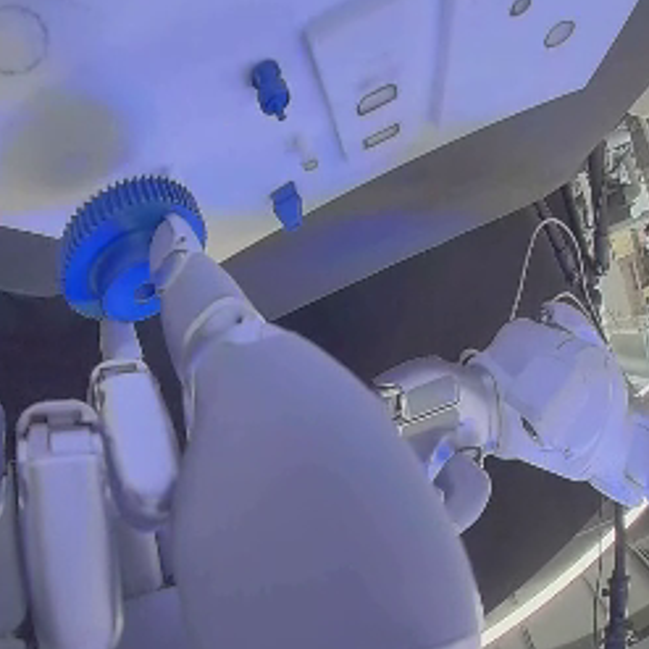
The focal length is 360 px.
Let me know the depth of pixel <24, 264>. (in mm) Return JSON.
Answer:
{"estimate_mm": 176}
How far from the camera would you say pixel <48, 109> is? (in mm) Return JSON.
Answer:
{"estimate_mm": 100}
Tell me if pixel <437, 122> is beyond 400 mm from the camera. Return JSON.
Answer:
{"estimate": false}
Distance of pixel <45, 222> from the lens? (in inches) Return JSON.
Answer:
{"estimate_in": 6.1}
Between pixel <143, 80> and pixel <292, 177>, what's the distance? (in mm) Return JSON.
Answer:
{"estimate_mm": 141}
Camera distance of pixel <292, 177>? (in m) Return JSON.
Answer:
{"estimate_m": 0.251}
